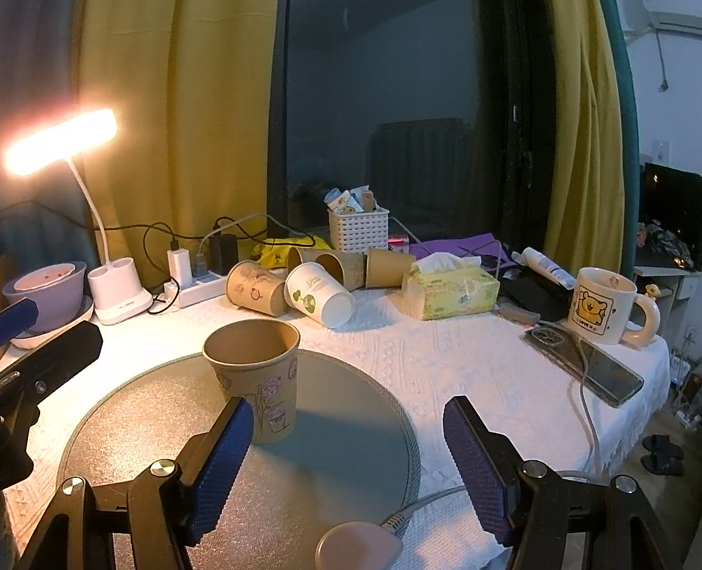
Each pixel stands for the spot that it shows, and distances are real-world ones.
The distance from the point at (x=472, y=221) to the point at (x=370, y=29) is 74.8 cm.
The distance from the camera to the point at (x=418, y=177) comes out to 93.6 cm.
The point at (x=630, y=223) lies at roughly 80.6 cm from the camera.
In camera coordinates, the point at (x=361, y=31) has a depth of 68.5 cm.
